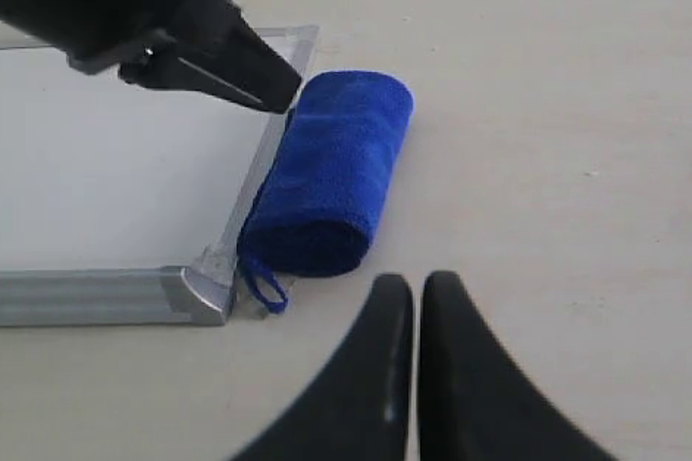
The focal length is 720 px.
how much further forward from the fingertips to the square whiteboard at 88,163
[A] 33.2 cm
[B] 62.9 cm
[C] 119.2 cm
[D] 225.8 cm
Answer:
A
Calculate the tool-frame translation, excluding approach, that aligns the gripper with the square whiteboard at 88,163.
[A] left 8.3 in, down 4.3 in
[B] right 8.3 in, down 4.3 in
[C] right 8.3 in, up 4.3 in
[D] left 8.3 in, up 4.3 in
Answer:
A
